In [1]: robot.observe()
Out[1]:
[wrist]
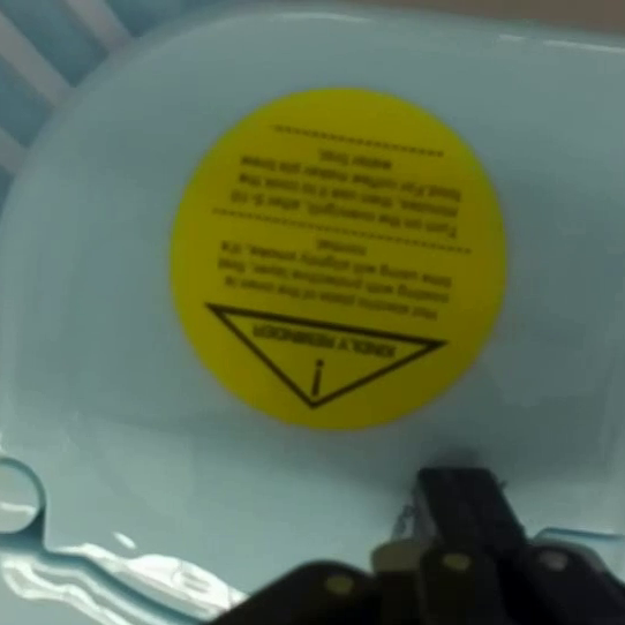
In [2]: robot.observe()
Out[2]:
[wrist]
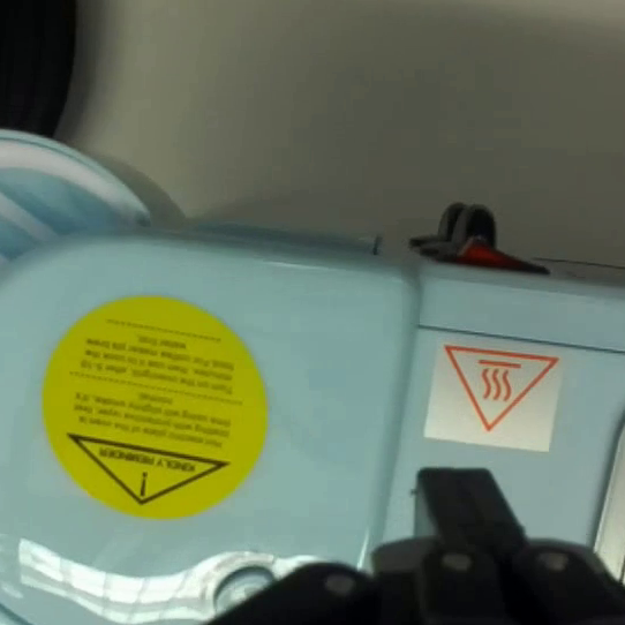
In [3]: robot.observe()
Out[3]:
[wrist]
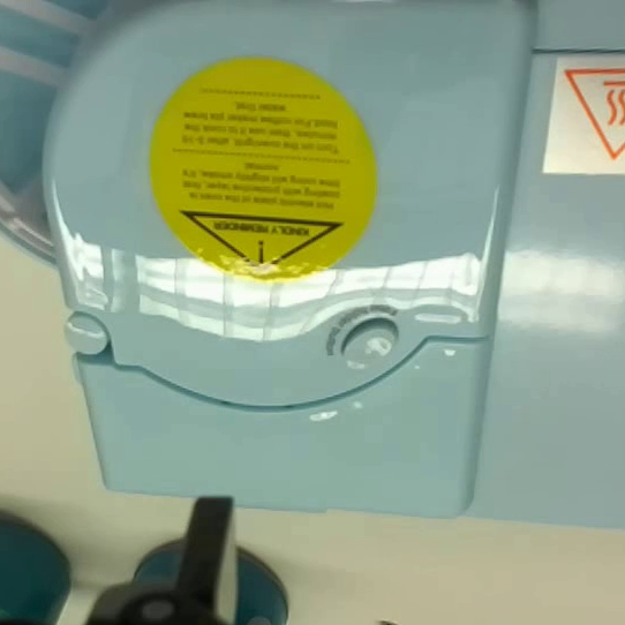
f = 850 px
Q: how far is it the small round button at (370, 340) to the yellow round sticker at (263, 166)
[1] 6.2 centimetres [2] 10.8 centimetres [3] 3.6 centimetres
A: [1]
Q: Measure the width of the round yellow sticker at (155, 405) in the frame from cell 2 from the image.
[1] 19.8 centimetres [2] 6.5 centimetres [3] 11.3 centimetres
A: [2]
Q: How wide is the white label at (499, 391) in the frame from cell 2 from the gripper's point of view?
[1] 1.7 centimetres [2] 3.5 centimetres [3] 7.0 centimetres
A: [2]
